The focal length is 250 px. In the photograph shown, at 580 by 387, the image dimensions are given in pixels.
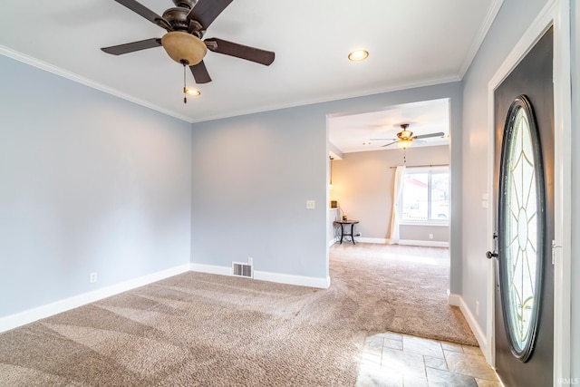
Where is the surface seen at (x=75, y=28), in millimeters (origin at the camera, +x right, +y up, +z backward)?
(-1722, 1325, -1994)

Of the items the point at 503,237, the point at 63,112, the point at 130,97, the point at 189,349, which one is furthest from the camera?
the point at 130,97

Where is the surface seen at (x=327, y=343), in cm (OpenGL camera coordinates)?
(32, -127, -210)

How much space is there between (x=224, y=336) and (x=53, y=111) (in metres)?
2.87

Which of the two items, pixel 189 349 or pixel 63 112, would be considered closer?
pixel 189 349

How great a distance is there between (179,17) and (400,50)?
1.87m

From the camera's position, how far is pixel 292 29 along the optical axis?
2.00m

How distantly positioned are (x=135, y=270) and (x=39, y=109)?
7.02 ft

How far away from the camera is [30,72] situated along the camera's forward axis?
243cm

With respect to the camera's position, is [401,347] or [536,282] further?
[401,347]

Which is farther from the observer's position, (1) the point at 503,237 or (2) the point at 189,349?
(2) the point at 189,349

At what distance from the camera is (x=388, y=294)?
3205mm

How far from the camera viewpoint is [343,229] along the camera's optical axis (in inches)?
280

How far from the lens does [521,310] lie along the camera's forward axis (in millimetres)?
1412

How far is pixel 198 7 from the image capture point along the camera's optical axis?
1.42m

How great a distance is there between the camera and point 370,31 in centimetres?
203

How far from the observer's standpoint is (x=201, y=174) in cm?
421

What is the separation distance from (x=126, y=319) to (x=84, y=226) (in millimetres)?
1187

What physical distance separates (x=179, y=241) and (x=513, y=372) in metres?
4.08

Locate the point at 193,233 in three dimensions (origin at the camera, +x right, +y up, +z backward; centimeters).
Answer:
(-165, -68, -424)

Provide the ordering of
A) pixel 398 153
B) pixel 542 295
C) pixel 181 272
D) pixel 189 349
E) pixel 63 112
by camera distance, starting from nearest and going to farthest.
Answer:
pixel 542 295
pixel 189 349
pixel 63 112
pixel 181 272
pixel 398 153

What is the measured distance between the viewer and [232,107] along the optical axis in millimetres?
3725

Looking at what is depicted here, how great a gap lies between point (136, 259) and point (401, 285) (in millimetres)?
3702
